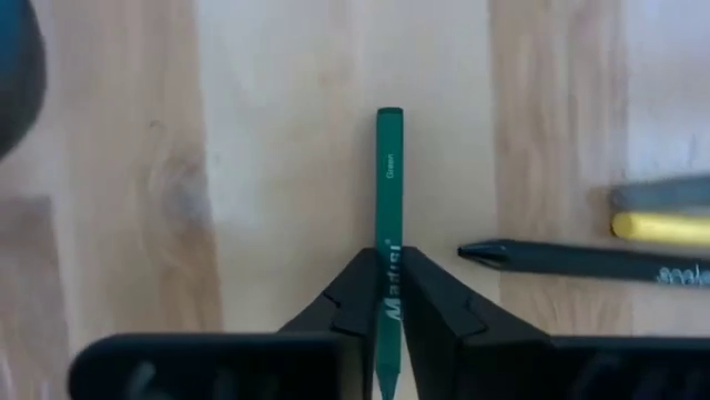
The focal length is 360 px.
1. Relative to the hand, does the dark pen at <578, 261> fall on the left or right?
Right.
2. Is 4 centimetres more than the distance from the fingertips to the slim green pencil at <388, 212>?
Yes.
